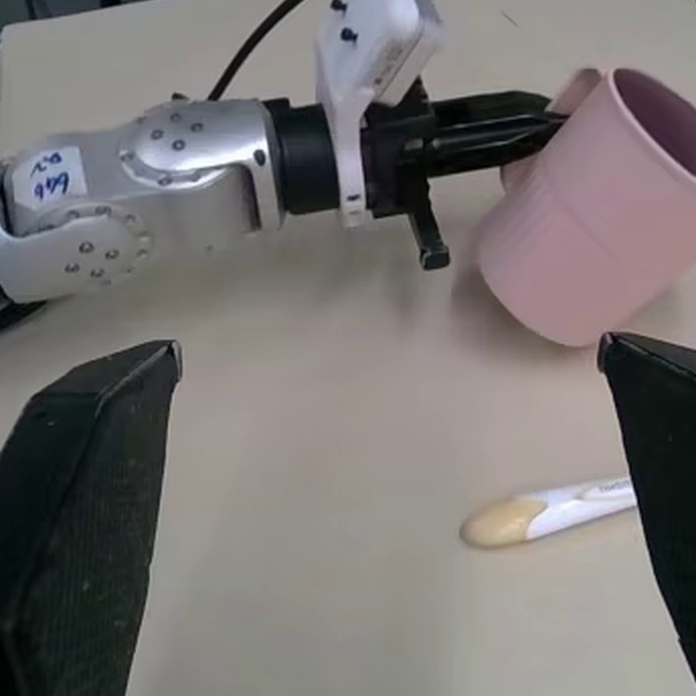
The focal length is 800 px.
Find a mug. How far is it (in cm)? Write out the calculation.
Position in the image: (638, 189)
Edge pixels: (543, 150), (673, 280)
Apparent span = √((673 − 543)² + (280 − 150)²) = 184 px
True span ≈ 7.2 cm
Depth = focal length × true span / apparent span = 800 × 7.2 / 184 = 31.3 cm
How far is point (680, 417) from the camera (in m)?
0.082
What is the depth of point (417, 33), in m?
0.285
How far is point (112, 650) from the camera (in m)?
0.074
